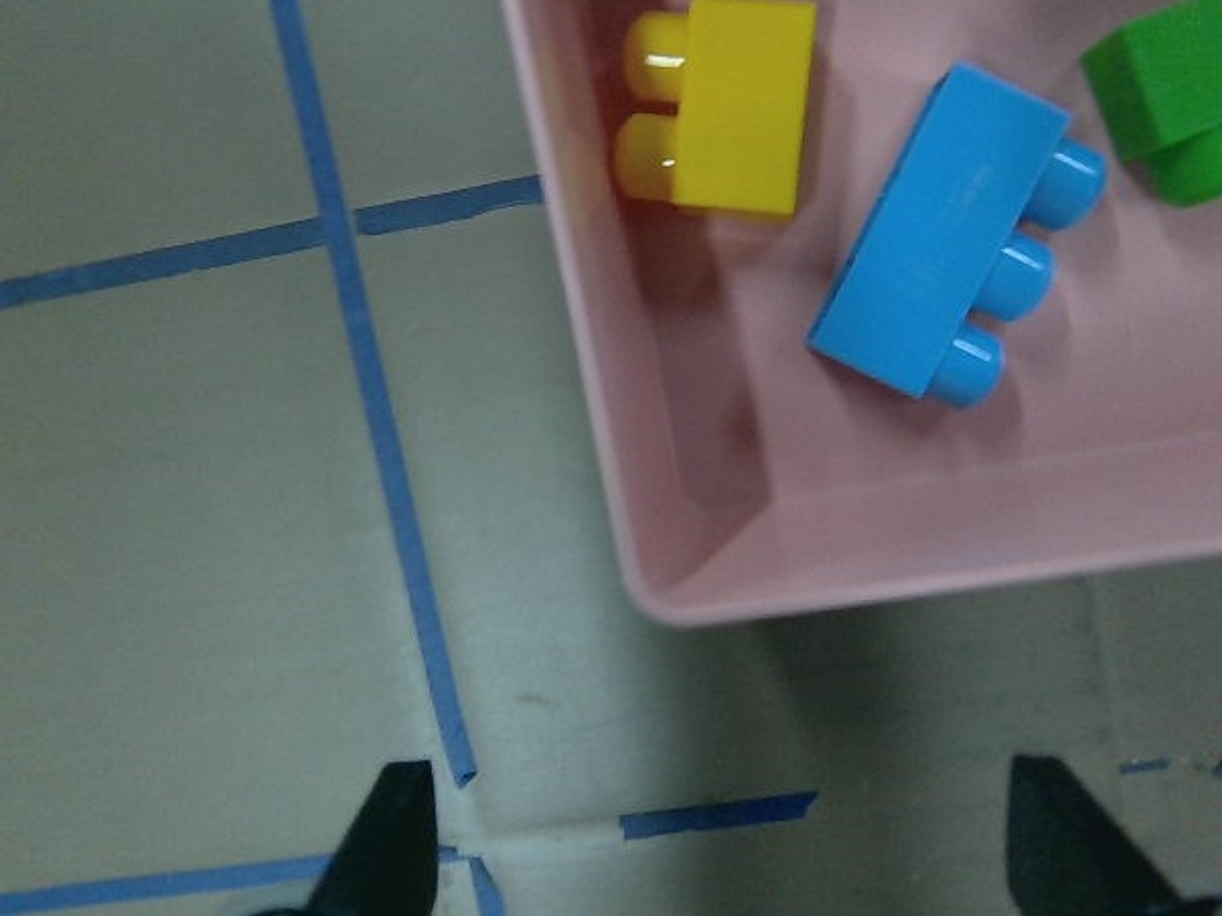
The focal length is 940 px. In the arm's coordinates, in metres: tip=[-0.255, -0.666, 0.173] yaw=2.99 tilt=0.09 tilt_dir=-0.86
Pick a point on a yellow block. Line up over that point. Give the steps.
Yellow block: at (732, 59)
Going straight down, the gripper lands at: (726, 563)
Error right in the picture ≈ 0.005 m
Error up in the picture ≈ 0.164 m
Picture right, in the arm's axes = (cos(yaw), sin(yaw)) = (cos(2.99), sin(2.99)) = (-0.989, 0.151)
Picture up, in the arm's axes = (-sin(yaw), cos(yaw)) = (-0.151, -0.989)
Move = error right * picture right + error up * picture up = 0.005 * (-0.989, 0.151) + 0.164 * (-0.151, -0.989) = (-0.030, -0.161) m
Target = tip + move = (-0.255, -0.666) + (-0.030, -0.161) = (-0.285, -0.827) m
Length of the move = sqrt((-0.030)^2 + (-0.161)^2) = 0.164 m
Lined up to begin with (within 0.02 m)? 0.164 >= 0.02, so no
